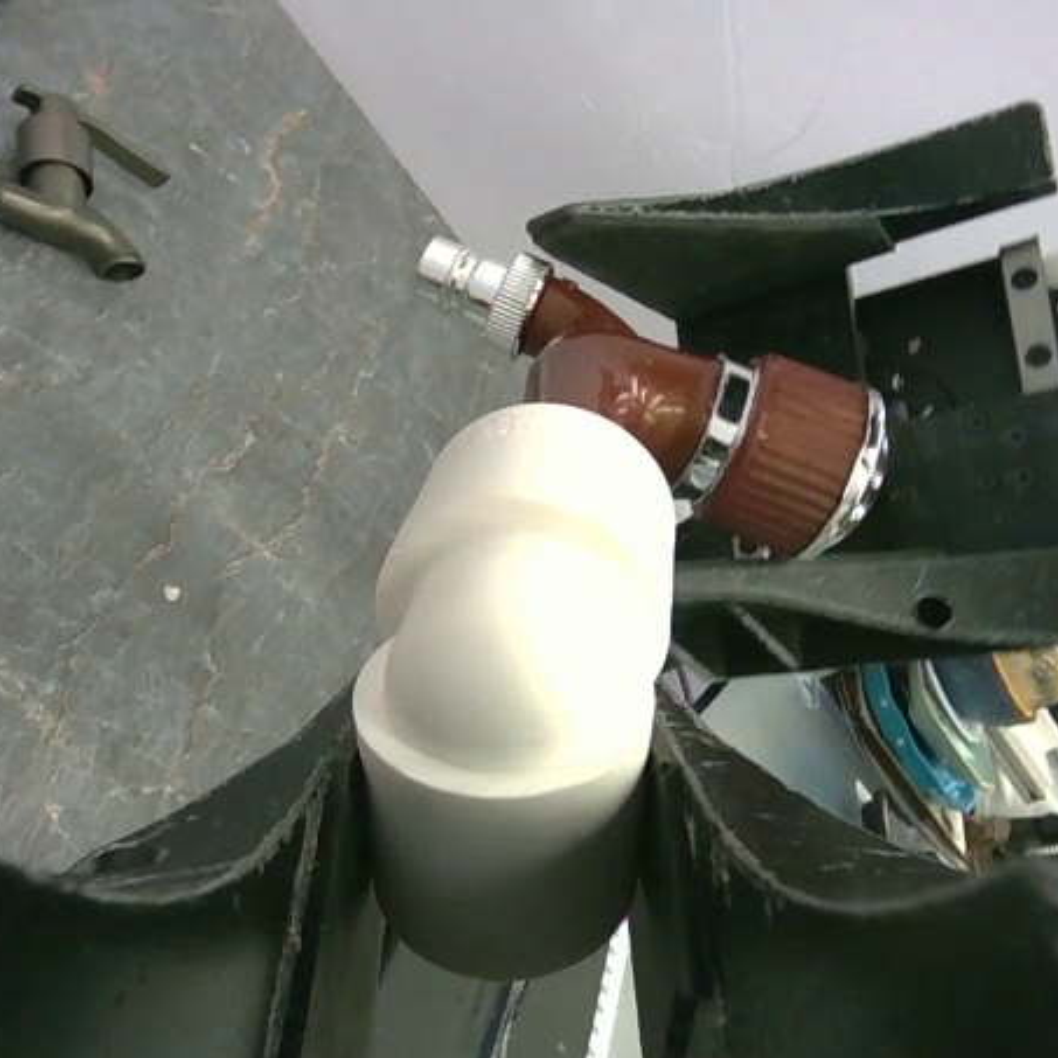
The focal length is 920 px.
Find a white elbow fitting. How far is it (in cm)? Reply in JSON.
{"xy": [503, 701], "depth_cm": 9.4}
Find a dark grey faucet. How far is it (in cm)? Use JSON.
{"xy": [36, 197], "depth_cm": 36.7}
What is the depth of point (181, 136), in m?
0.497
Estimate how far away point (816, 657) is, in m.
0.232
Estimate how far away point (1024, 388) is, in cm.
21.9
